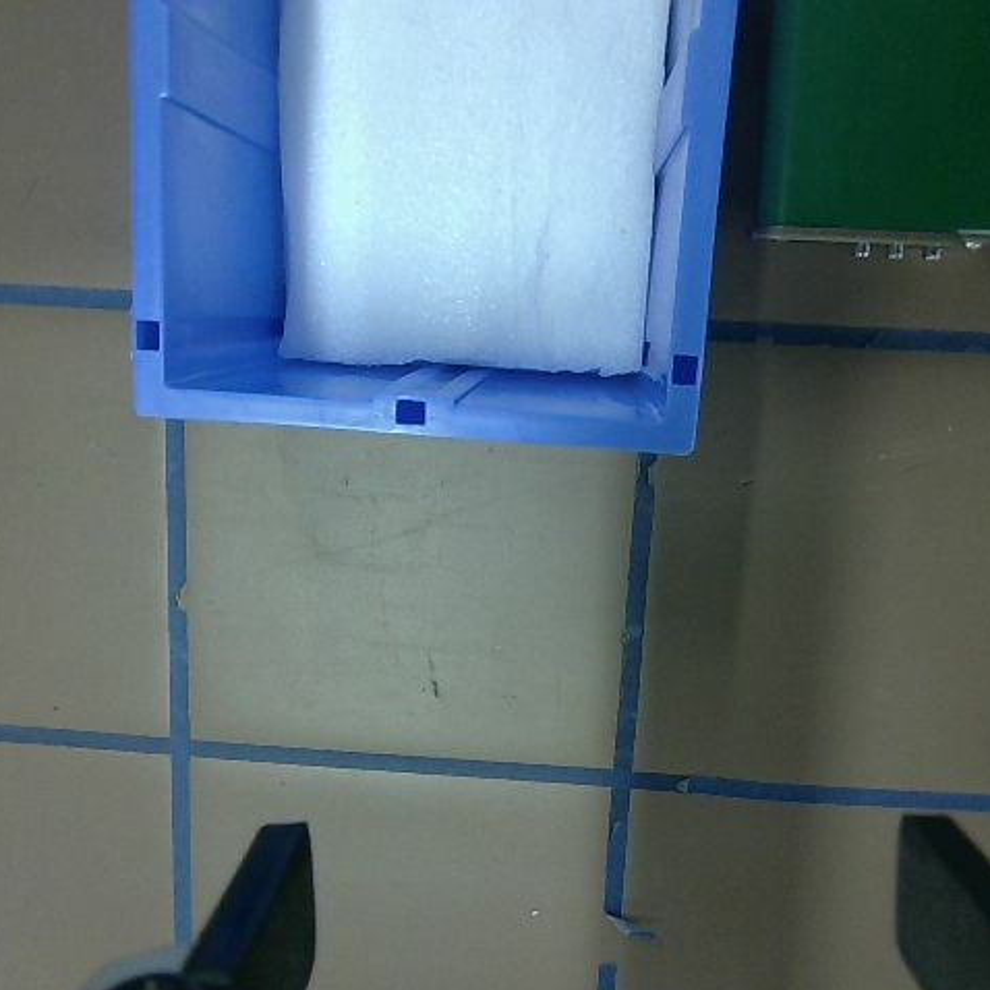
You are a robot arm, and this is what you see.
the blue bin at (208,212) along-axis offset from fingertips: 8.8 inches.
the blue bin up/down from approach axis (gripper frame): 5.6 inches up.
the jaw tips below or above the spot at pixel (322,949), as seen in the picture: Above.
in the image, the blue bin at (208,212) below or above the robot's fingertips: Above.
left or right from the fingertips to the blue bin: Left.
